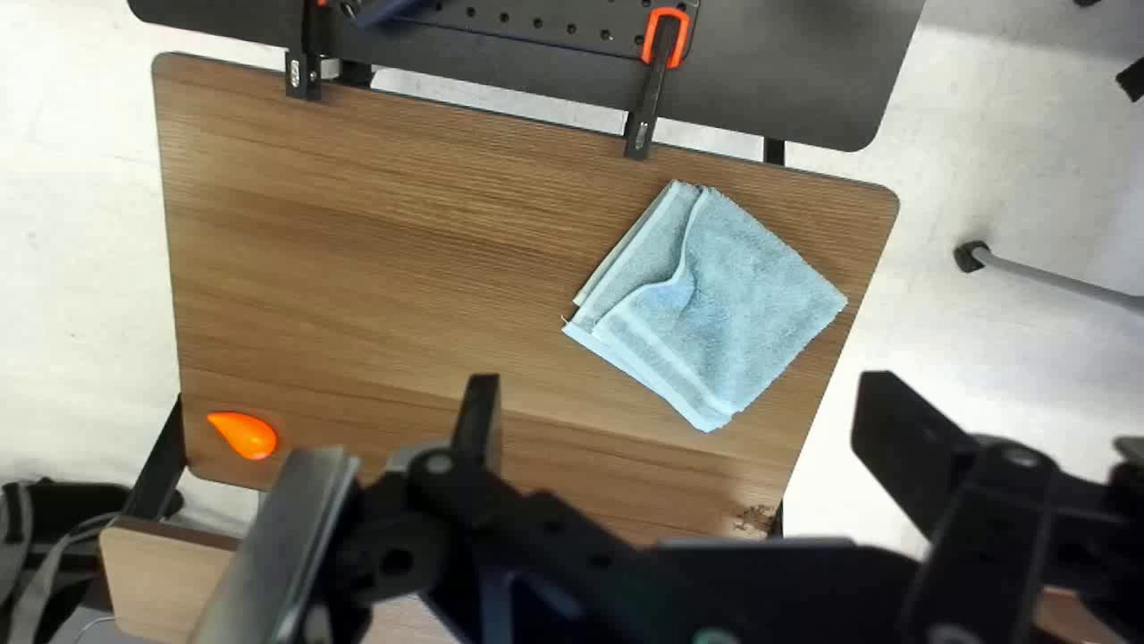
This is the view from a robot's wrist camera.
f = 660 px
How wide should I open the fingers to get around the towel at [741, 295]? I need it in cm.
About 18.3 cm
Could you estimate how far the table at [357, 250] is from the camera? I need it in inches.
About 23.4 in
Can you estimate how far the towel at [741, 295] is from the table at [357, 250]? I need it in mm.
About 342 mm
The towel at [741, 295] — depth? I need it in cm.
About 55.3 cm
